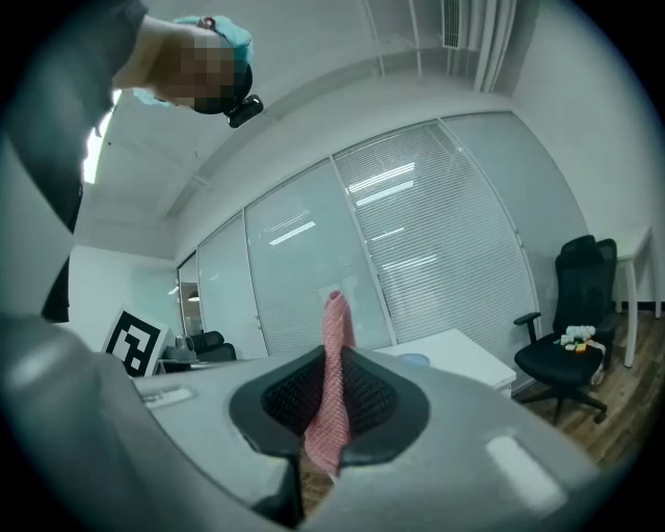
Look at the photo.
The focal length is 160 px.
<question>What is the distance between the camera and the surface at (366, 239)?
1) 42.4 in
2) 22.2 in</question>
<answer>1) 42.4 in</answer>
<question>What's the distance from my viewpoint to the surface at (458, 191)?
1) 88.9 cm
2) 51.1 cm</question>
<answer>1) 88.9 cm</answer>
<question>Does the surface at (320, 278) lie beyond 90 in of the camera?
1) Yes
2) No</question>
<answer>2) No</answer>
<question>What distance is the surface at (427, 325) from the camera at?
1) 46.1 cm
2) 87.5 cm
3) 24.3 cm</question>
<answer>2) 87.5 cm</answer>
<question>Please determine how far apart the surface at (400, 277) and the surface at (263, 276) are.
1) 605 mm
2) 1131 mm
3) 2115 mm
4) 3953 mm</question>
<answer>2) 1131 mm</answer>
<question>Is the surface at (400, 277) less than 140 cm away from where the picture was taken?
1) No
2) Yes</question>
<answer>2) Yes</answer>
